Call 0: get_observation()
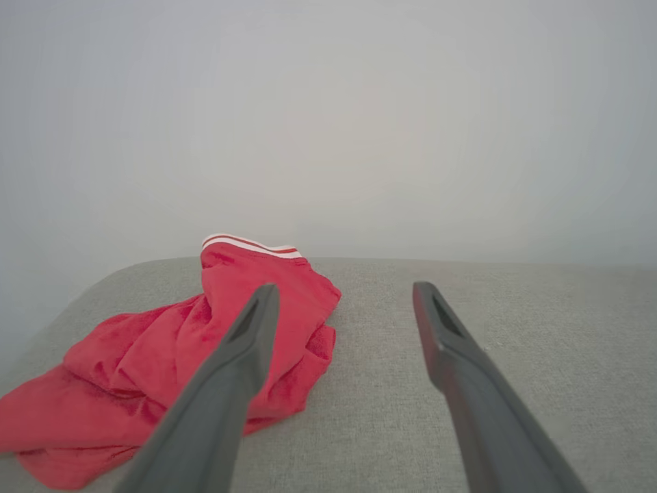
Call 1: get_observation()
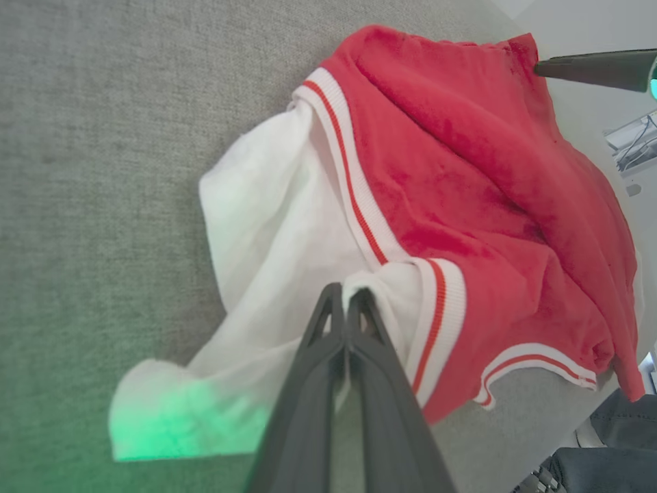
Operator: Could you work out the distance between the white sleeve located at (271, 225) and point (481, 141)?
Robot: about 13 centimeters
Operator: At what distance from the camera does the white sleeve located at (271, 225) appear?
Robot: about 11 centimeters
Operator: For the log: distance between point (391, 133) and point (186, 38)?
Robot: about 9 centimeters
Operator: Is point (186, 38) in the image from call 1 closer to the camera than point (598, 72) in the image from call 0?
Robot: yep
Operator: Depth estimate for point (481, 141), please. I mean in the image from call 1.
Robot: about 18 centimeters
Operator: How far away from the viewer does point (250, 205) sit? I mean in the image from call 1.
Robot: about 11 centimeters
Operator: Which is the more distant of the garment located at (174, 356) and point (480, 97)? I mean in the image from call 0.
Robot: point (480, 97)
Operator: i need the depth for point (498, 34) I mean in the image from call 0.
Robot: about 43 centimeters
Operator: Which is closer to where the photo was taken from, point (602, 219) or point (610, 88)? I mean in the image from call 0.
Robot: point (610, 88)
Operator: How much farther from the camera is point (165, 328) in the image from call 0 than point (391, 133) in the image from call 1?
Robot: 9 centimeters
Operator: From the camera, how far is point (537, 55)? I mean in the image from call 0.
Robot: about 44 centimeters
